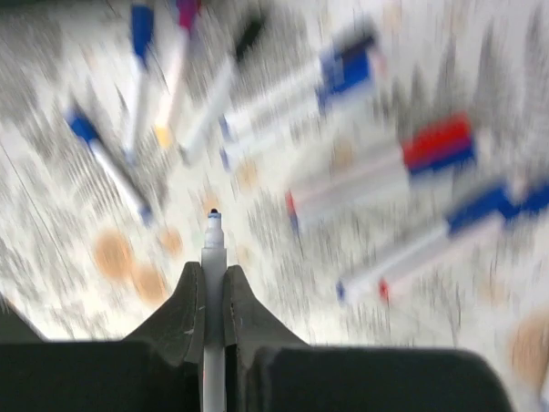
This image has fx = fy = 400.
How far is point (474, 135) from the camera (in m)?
0.207
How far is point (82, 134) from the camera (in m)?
0.306
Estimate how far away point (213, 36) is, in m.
0.264
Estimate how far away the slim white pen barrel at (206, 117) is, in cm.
26.7
